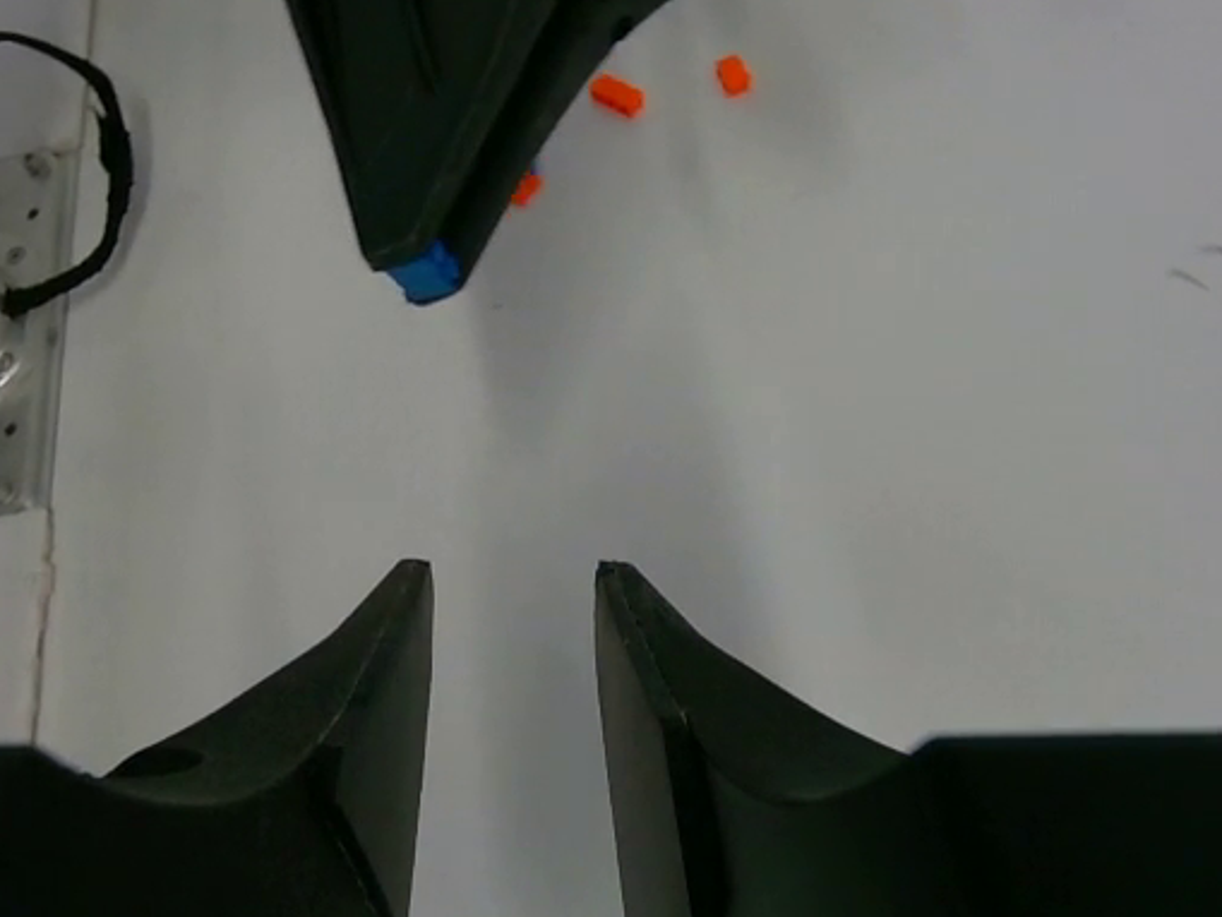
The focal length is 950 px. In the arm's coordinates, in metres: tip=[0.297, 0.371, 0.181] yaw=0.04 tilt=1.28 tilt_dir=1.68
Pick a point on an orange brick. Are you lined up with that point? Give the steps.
Orange brick: pixel (615, 94)
Going straight down, the gripper lands at: (640, 740)
Gap right in the image ≈ 0.006 m, after correcting for the viewing angle (in raw pixels, the point is left of the landing spot)
Gap up in the image ≈ 0.277 m
Image right, in the arm's axes = (cos(yaw), sin(yaw)) = (cos(0.04), sin(0.04)) = (0.999, 0.040)
Image up, in the arm's axes = (-sin(yaw), cos(yaw)) = (-0.040, 0.999)
Move = gap right × image right + gap up × image up = 0.006 × (0.999, 0.040) + 0.277 × (-0.040, 0.999) = (-0.005, 0.277) m
New position = tip + move = (0.297, 0.371) + (-0.005, 0.277) = (0.292, 0.648) m
Distance to move = √((-0.005)² + 0.277²) = 0.277 m
Lined up (within 0.02 m)? 0.277 ≥ 0.02, so no
